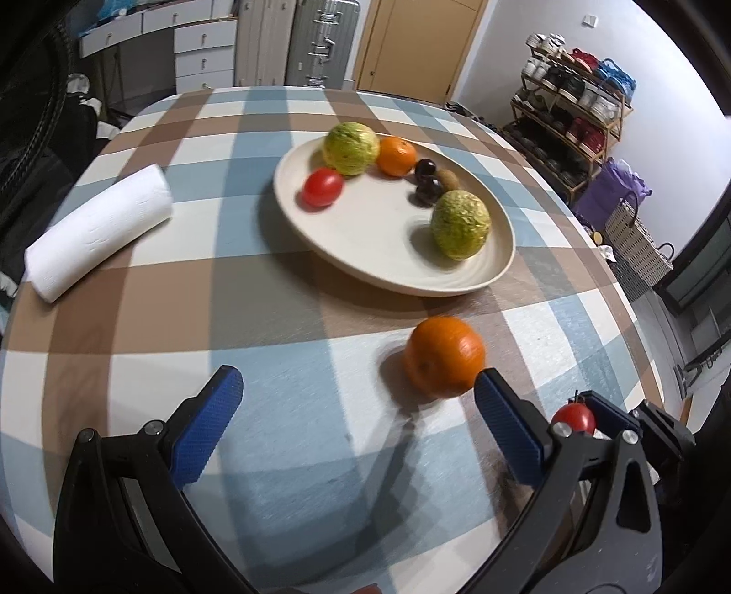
Q: Along the optical axis, what's the offset from the surface at <521, 462> to the surface at <394, 386>?
Options: 0.026m | 0.099m | 0.051m
A: 0.099m
Q: When you look at this picture and think about how far things are from the camera, which would you say is nearer, the surface at <143, 280> or the surface at <469, 124>?
Options: the surface at <469, 124> | the surface at <143, 280>
A: the surface at <143, 280>
Q: From where the camera stands, is the surface at <294, 203> or the surface at <581, 223> closer?
Options: the surface at <294, 203> | the surface at <581, 223>
A: the surface at <294, 203>
Q: How far is it from the surface at <143, 280> over to the surface at <469, 124>?
Options: 0.680m | 0.470m | 0.325m
A: 0.680m
Q: Camera distance of the surface at <150, 324>?
Options: 0.147m | 0.268m
A: 0.147m
Q: If you stretched a string from the surface at <294, 203> straight to the surface at <150, 324>, how long would it be?
Options: 0.267m | 0.150m
A: 0.150m
